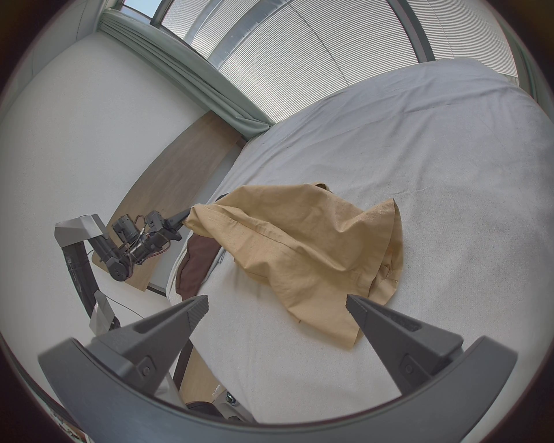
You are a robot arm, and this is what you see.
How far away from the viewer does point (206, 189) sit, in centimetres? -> 106.8
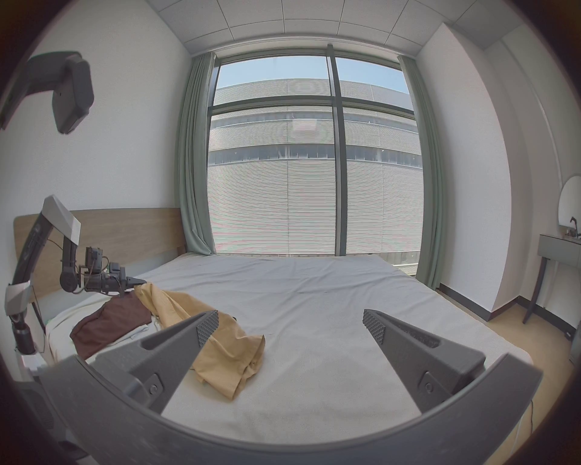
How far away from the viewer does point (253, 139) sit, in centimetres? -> 146.5
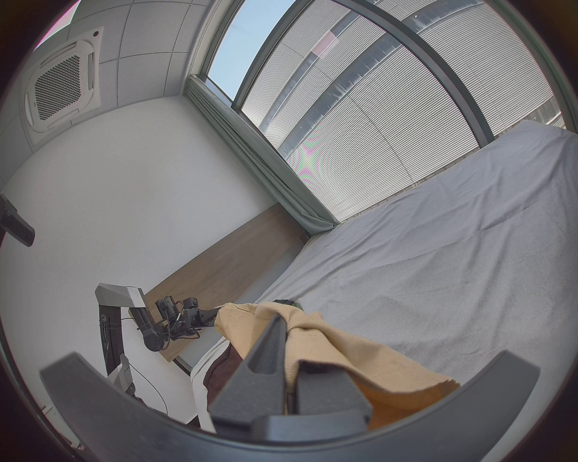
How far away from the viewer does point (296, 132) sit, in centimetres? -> 118.9
